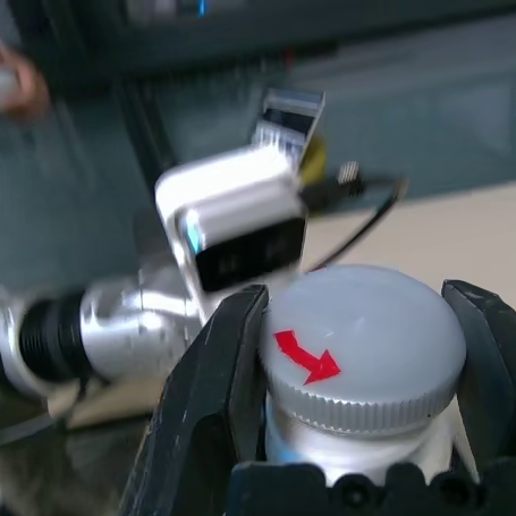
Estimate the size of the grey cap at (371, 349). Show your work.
Actual span ≈ 4.6 cm
Endpoints: (261, 345), (465, 354)
Span in pixels = √((465 − 261)² + (354 − 345)²) = 204 px
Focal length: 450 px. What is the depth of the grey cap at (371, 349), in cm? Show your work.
Distance from the camera = focal length × actual span ÷ span in pixels = 450 × 4.6 ÷ 204 = 10.1 cm
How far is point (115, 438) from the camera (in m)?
1.035
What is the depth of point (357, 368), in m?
0.095
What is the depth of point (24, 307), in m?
0.248
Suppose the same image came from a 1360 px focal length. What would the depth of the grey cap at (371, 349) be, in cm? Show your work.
Distance from the camera = focal length × actual span ÷ span in pixels = 1360 × 4.6 ÷ 204 = 30.7 cm
